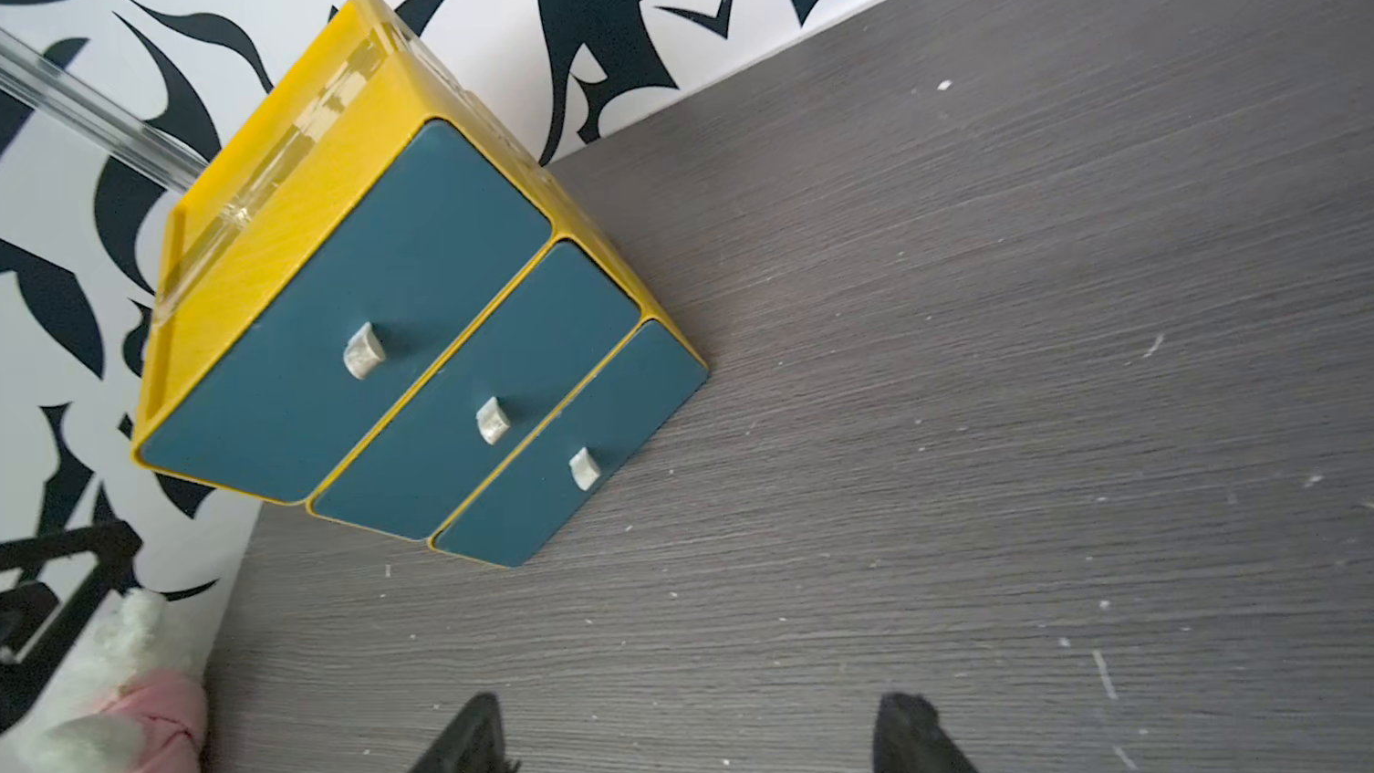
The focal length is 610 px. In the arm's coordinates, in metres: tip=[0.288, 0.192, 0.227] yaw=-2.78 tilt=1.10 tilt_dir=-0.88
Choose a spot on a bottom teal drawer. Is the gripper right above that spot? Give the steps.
Bottom teal drawer: at (653, 373)
Going straight down, the gripper lands at: (991, 752)
Error right in the picture ~ -0.144 m
Error up in the picture ~ 0.186 m
Picture right, in the arm's axes = (cos(yaw), sin(yaw)) = (cos(-2.78), sin(-2.78)) = (-0.935, -0.354)
Picture up, in the arm's axes = (-sin(yaw), cos(yaw)) = (0.354, -0.935)
Move = error right * picture right + error up * picture up = -0.144 * (-0.935, -0.354) + 0.186 * (0.354, -0.935) = (0.200, -0.123) m
Target = tip + move = (0.288, 0.192) + (0.200, -0.123) = (0.488, 0.069) m
Length of the move = sqrt(0.200**2 + (-0.123)**2) = 0.235 m
Lined up (within 0.02 m)? 0.235 >= 0.02, so no
